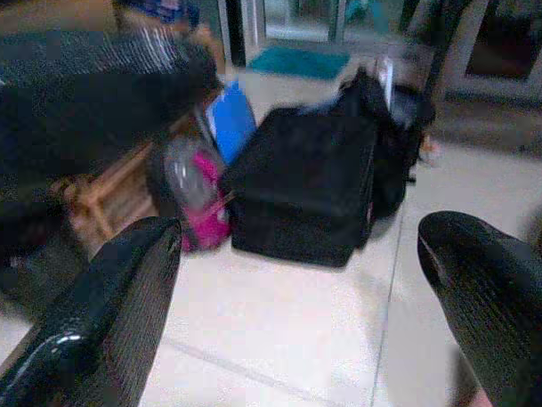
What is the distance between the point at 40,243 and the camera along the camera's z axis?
874mm

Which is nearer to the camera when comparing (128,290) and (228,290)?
(128,290)

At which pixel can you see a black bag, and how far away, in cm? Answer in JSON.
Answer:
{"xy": [309, 180], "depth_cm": 88.0}

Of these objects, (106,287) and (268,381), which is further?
(268,381)

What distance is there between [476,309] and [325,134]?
3.196 feet

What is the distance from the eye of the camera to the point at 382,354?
2.565 feet

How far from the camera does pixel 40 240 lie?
874 mm

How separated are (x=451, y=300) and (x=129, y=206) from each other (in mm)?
1001

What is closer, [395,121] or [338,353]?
[338,353]

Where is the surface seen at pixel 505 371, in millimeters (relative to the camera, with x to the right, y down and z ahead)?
(45, 33, 69)

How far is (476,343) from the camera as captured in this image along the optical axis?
7.8cm

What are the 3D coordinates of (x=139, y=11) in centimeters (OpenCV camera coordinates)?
(-45.5, -66.3, 122.7)

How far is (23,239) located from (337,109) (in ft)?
2.968

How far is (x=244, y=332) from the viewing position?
0.824 metres

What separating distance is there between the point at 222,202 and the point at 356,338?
17.86 inches

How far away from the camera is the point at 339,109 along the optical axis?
1070 millimetres

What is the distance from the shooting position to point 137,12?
1.221 metres

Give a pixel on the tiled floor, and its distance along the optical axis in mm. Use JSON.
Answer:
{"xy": [284, 344], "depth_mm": 801}

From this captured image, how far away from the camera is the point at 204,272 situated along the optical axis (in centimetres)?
94.6
